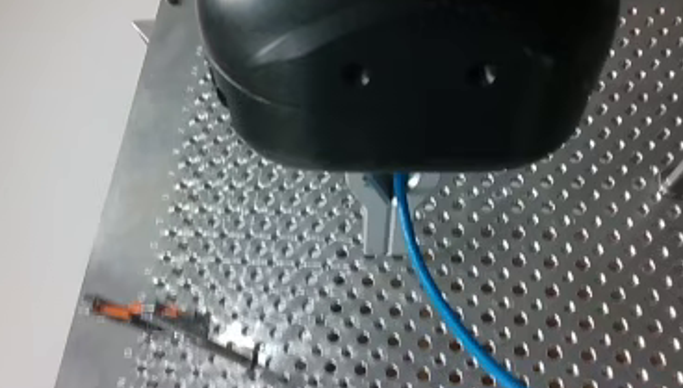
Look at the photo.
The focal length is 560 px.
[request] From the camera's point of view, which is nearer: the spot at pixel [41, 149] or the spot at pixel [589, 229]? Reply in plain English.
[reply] The spot at pixel [589, 229] is closer.
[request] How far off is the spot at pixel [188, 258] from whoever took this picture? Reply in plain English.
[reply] Maybe 0.413 m.
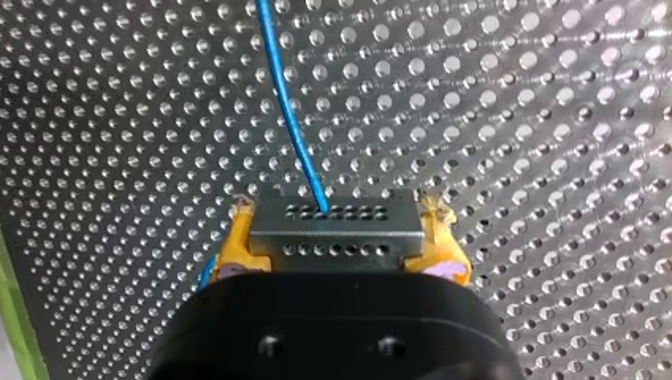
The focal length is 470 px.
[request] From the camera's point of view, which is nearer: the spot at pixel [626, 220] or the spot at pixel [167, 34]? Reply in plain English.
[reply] The spot at pixel [626, 220] is closer.
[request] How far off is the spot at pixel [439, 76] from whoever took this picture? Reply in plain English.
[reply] Maybe 0.276 m.
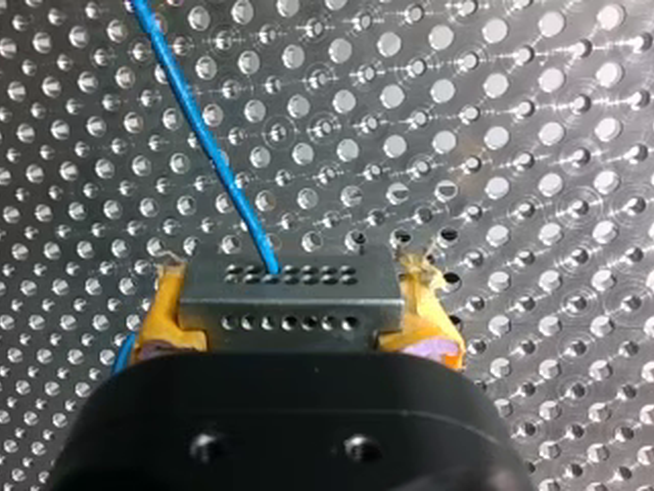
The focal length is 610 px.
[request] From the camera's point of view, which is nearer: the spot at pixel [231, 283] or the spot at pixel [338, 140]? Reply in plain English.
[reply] The spot at pixel [231, 283] is closer.
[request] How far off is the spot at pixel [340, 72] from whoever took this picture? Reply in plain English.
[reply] Maybe 0.256 m.
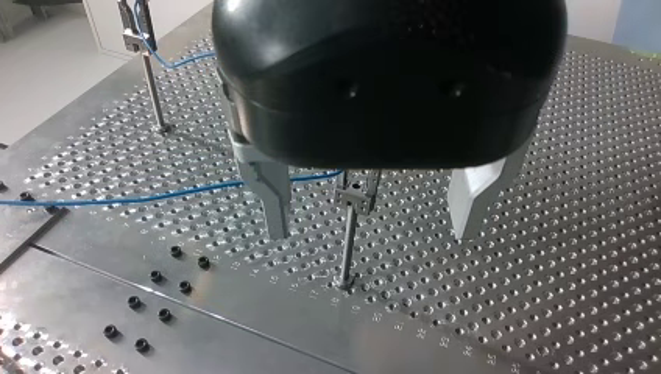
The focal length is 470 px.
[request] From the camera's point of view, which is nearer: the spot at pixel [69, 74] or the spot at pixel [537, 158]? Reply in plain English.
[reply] The spot at pixel [537, 158] is closer.
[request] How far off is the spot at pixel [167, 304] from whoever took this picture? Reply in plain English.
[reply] Maybe 0.412 m.
